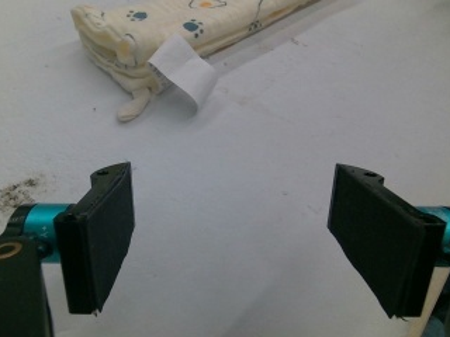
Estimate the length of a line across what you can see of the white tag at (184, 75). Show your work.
Physical size: about 4.0 cm
Endpoints: (158, 49), (206, 97)
Apparent size = sqrt((206 - 158)^2 + (97 - 49)^2) = 68 px
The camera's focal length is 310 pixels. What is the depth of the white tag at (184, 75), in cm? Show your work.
Depth = focal length * physical size / apparent size = 310 * 4.0 / 68 = 18.2 cm
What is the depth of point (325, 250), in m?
0.15
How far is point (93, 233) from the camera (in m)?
0.07
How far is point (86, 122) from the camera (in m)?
0.19
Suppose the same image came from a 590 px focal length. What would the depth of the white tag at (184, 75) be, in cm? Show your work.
Depth = focal length * physical size / apparent size = 590 * 4.0 / 68 = 34.7 cm
